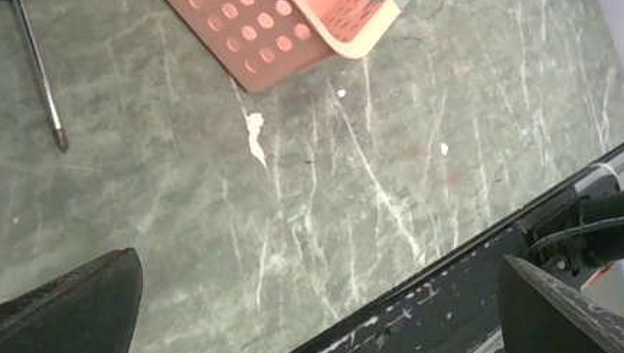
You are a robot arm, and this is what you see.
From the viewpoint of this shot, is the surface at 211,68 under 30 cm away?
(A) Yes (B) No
B
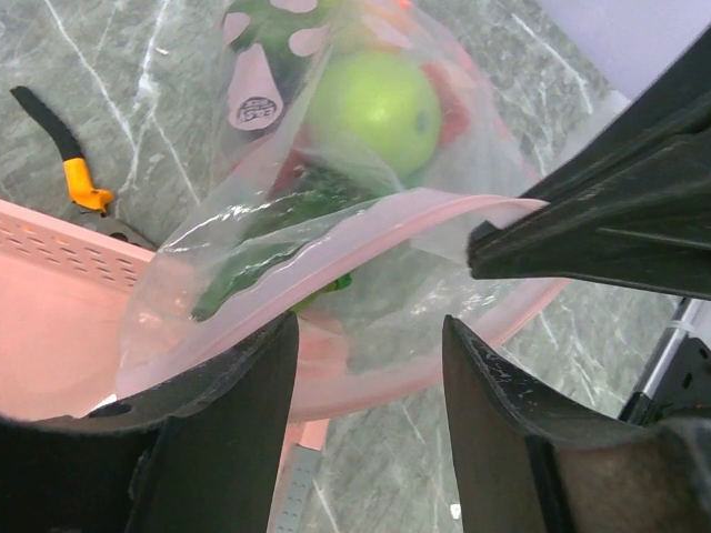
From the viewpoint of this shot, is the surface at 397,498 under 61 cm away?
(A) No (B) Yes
B
